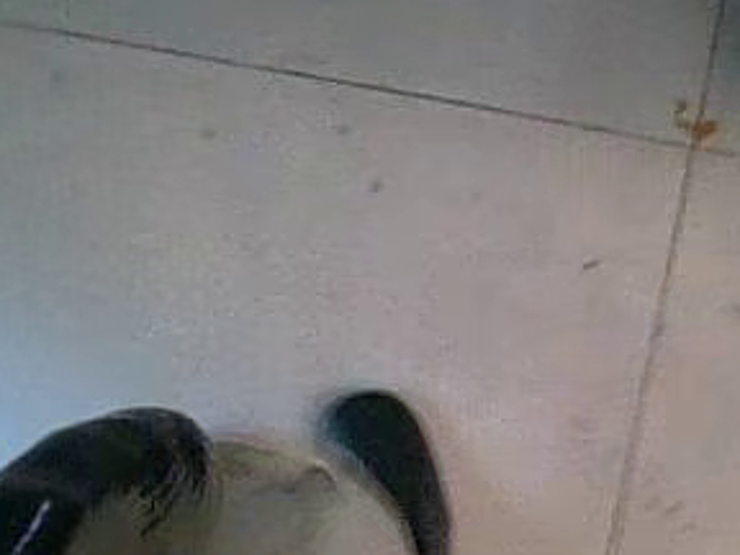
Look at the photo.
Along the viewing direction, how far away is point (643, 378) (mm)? 611 mm.
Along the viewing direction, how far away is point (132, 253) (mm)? 660 mm.
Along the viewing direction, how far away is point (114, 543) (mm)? 80 mm.
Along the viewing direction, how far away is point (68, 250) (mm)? 669 mm.
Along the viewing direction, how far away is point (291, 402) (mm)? 646 mm.
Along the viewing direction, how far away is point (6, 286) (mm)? 677 mm.
